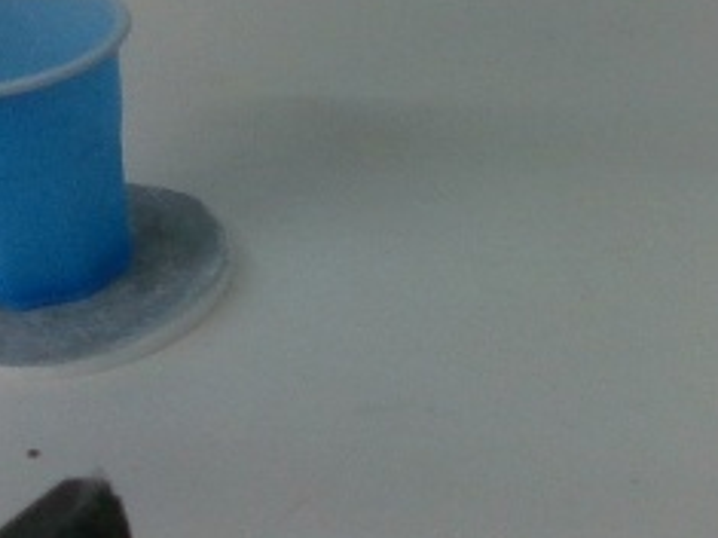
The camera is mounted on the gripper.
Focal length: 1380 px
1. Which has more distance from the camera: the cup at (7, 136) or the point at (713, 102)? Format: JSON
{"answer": "point at (713, 102)"}
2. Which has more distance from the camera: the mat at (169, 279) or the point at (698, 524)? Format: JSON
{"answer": "mat at (169, 279)"}
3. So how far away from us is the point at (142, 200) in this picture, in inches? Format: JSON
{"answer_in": 17.4}
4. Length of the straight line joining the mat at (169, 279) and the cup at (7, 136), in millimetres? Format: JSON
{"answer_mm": 72}
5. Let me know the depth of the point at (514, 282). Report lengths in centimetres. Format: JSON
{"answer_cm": 40.6}
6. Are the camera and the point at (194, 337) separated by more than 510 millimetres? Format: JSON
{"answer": false}
